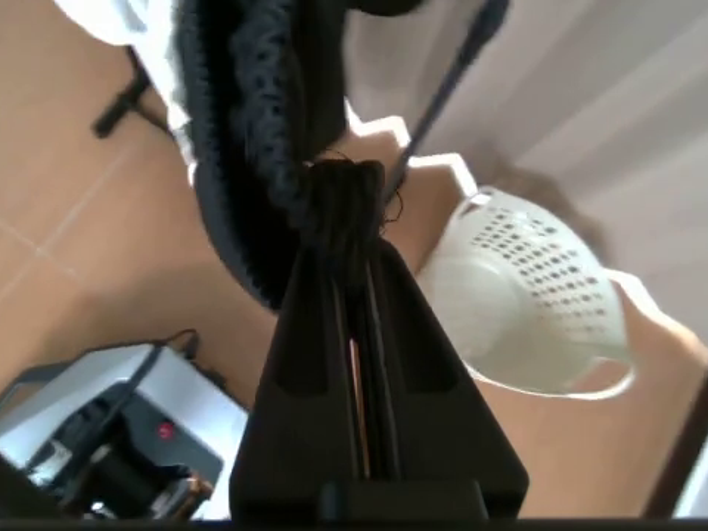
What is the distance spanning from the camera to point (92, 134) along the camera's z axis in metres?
1.320

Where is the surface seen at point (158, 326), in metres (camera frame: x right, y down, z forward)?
(-0.526, 0.165, 1.254)

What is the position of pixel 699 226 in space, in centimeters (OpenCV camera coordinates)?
(73.1, -8.3, 108.6)

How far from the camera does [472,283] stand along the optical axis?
1.403m

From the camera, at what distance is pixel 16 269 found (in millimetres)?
1204

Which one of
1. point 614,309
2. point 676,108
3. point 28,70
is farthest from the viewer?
point 28,70

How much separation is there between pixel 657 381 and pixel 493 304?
1.856 feet

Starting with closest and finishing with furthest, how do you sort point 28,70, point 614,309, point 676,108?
point 676,108, point 614,309, point 28,70

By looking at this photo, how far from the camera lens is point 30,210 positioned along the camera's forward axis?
1242 mm

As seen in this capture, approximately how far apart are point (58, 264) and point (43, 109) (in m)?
0.462

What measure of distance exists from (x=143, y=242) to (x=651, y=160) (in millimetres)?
1203

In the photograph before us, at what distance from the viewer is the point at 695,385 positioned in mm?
1532

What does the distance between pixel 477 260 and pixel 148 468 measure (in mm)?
990

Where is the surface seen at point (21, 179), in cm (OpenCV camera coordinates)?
(-92.2, -24.0, 125.3)

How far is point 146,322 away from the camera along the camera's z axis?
1.250m

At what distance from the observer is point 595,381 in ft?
3.542

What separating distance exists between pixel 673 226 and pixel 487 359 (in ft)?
1.766

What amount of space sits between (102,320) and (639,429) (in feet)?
5.055

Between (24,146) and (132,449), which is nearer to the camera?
(132,449)

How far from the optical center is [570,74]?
0.934m

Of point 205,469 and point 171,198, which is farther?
point 171,198

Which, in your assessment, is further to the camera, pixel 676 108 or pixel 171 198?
pixel 171 198

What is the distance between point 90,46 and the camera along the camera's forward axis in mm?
1374
